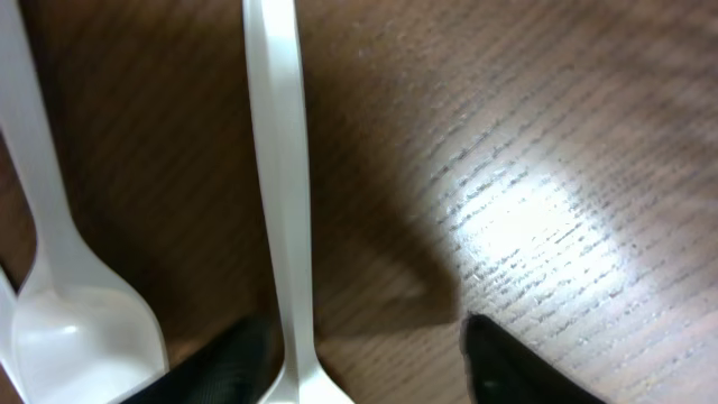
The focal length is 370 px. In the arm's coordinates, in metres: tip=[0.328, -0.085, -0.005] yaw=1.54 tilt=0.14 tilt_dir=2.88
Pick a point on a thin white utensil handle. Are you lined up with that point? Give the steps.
Thin white utensil handle: at (24, 118)
Where the gripper would land: (357, 316)
Offset right in the picture ≈ -0.075 m
Offset up in the picture ≈ 0.054 m
Picture right, in the arm's axes = (cos(yaw), sin(yaw)) = (cos(1.54), sin(1.54)) = (0.031, 1.000)
Picture up, in the arm's axes = (-sin(yaw), cos(yaw)) = (-1.000, 0.031)
Move = offset right · picture right + offset up · picture up = -0.075 · (0.031, 1.000) + 0.054 · (-1.000, 0.031) = (-0.056, -0.073) m
Goal = tip + move = (0.328, -0.085) + (-0.056, -0.073) = (0.272, -0.158) m
Distance to move = √((-0.056)² + (-0.073)²) = 0.092 m
Lined up (within 0.02 m)? 0.092 ≥ 0.02, so no
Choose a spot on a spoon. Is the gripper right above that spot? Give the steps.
Spoon: at (303, 385)
Where the gripper would land: (357, 316)
Offset right in the picture ≈ -0.015 m
Offset up in the picture ≈ -0.016 m
Picture right, in the arm's axes = (cos(yaw), sin(yaw)) = (cos(1.54), sin(1.54)) = (0.031, 1.000)
Picture up, in the arm's axes = (-sin(yaw), cos(yaw)) = (-1.000, 0.031)
Move = offset right · picture right + offset up · picture up = -0.015 · (0.031, 1.000) + (-0.016) · (-1.000, 0.031) = (0.016, -0.015) m
Goal = tip + move = (0.328, -0.085) + (0.016, -0.015) = (0.344, -0.100) m
Distance to move = √(0.016² + (-0.015)²) = 0.022 m
Lined up (within 0.02 m)? 0.022 ≥ 0.02, so no
